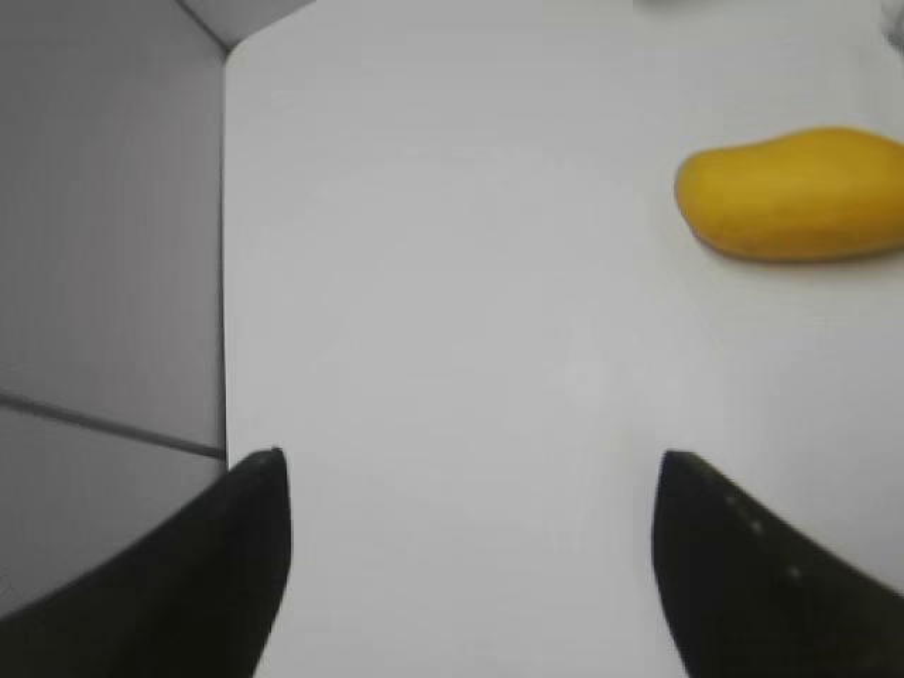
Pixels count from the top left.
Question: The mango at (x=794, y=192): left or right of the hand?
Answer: right

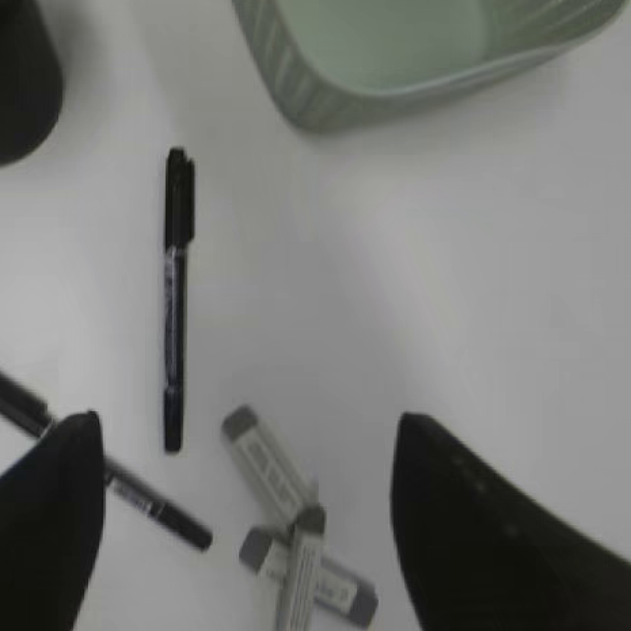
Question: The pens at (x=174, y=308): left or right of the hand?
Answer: left

